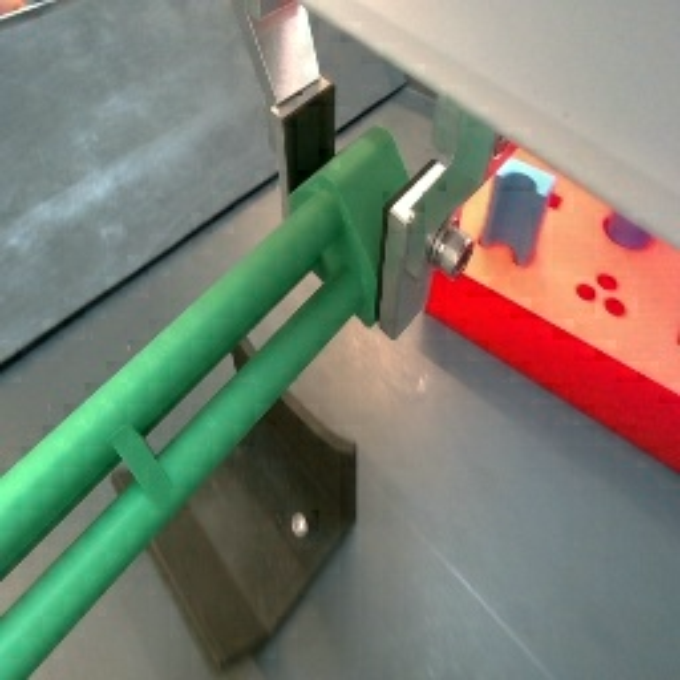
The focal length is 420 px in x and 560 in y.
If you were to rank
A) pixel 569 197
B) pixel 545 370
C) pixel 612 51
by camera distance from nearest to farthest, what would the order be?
pixel 612 51
pixel 545 370
pixel 569 197

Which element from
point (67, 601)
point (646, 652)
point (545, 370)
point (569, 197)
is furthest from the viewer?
point (569, 197)

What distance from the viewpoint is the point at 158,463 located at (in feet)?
0.327

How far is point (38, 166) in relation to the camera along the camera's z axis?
1.244 feet

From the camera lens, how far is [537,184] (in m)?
0.294

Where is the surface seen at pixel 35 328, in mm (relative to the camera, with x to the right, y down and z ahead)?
(-265, -8, 367)

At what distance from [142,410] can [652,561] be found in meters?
0.306

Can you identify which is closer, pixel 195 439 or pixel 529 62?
pixel 529 62

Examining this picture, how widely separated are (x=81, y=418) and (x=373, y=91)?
55.7cm

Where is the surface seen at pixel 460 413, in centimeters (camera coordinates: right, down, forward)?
(9.9, 4.2, 31.8)

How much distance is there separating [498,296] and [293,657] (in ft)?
0.764

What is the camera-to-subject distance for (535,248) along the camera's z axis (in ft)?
1.095

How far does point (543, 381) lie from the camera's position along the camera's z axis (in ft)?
1.061

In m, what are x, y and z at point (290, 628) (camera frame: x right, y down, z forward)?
(-0.025, 0.130, 0.247)

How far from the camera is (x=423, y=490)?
0.944 ft

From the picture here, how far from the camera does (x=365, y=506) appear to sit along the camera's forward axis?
0.932 ft

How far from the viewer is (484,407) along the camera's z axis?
12.58 inches

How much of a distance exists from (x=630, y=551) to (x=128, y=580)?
0.321 meters

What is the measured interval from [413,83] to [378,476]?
471 mm

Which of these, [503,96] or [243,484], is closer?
[503,96]

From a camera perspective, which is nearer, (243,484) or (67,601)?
(67,601)

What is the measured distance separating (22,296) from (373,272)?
37.3cm

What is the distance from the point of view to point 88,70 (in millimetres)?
406
